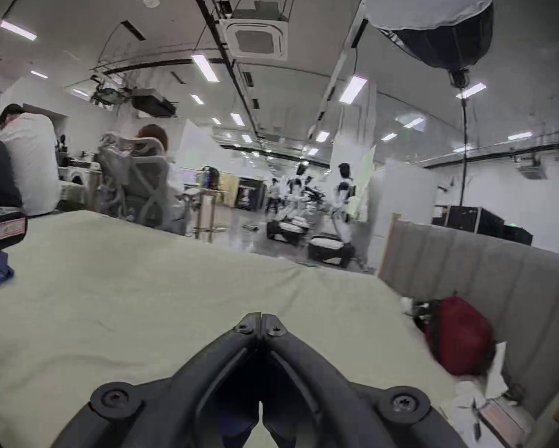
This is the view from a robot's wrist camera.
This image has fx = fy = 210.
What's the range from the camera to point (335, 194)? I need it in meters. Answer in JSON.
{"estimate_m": 3.045}
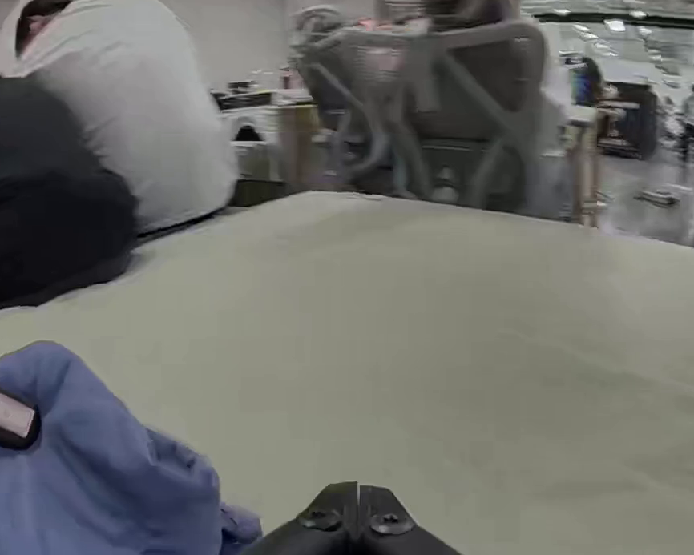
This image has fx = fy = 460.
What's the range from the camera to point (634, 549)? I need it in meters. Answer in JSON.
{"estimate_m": 0.204}
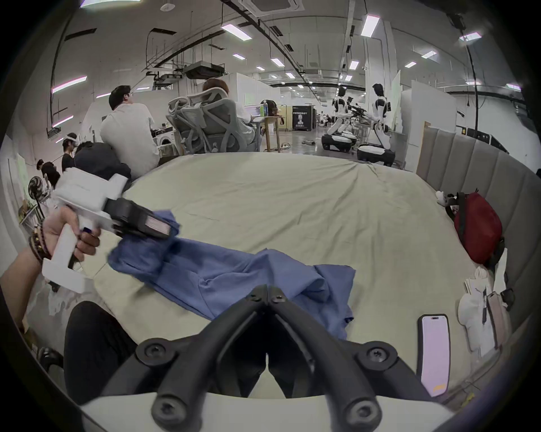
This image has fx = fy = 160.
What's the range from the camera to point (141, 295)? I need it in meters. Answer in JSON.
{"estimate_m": 0.219}
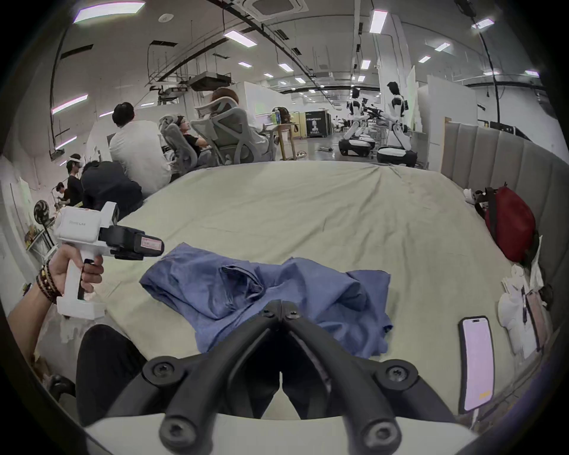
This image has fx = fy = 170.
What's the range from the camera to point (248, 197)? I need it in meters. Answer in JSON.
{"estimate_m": 0.611}
